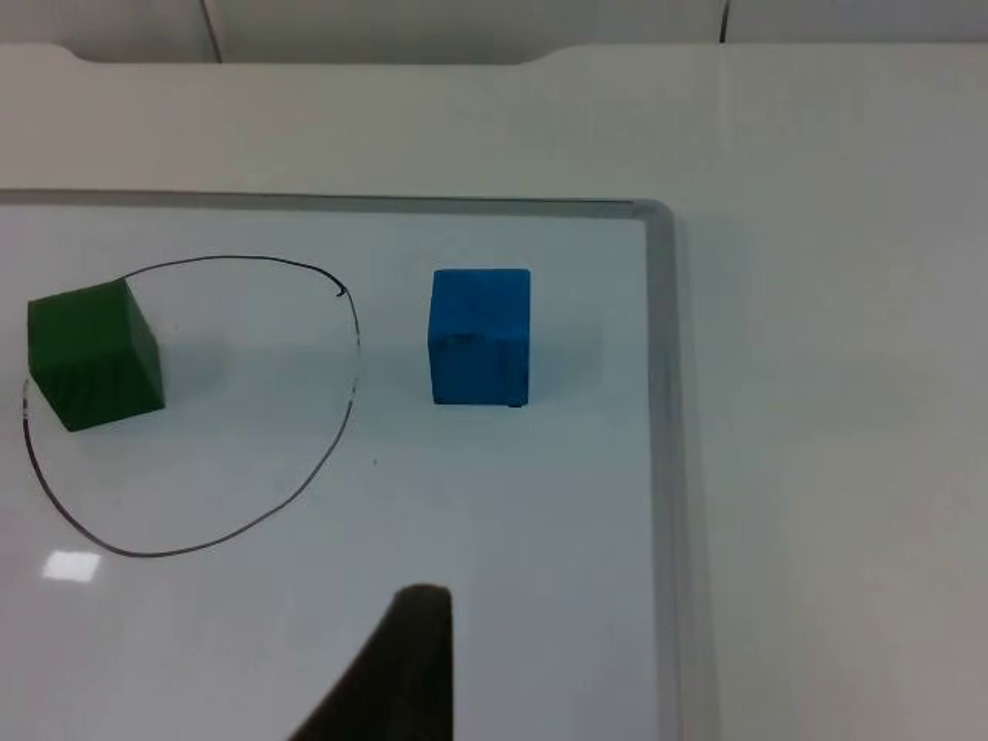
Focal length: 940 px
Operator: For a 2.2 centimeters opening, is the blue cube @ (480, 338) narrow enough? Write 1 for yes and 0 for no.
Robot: 0
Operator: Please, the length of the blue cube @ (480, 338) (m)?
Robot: 0.069 meters.
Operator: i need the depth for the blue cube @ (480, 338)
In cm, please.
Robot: 44.8 centimeters.
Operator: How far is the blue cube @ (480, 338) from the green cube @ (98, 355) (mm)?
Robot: 182 millimeters.
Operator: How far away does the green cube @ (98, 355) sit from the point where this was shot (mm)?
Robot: 451 millimeters.
